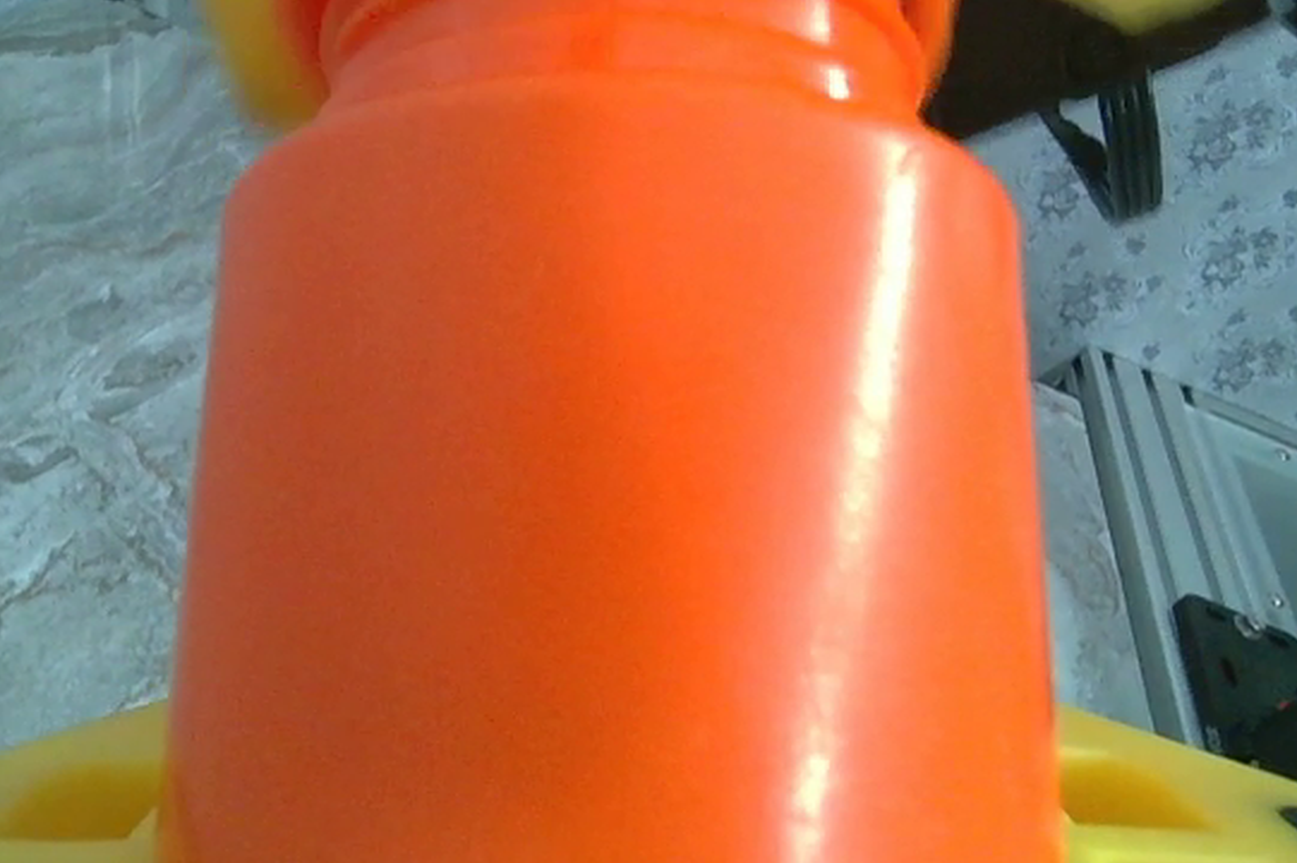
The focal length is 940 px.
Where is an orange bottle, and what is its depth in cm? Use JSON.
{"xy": [614, 607], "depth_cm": 4.6}
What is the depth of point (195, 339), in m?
0.424
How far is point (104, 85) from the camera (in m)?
0.539
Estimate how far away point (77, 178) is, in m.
0.476
